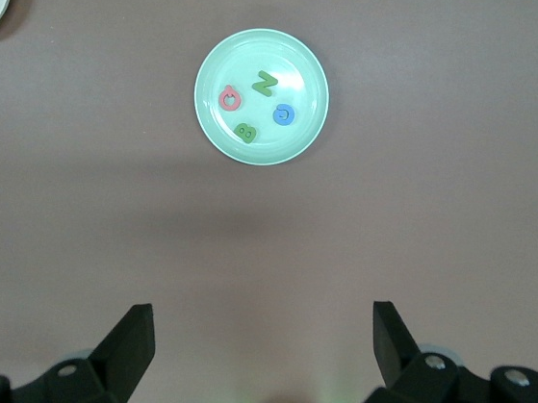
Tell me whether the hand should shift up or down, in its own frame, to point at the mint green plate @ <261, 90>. up
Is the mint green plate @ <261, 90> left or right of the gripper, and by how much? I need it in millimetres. left by 26 mm
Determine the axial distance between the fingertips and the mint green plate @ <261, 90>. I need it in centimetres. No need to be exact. approximately 42 cm
